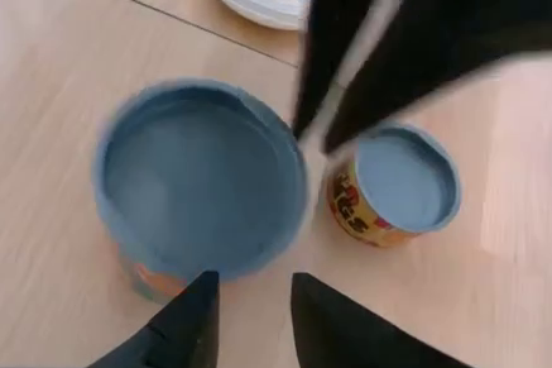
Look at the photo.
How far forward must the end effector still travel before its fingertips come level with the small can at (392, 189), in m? About 0.127 meters
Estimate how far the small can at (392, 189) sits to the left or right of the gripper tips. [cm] 8.8 centimeters to the right
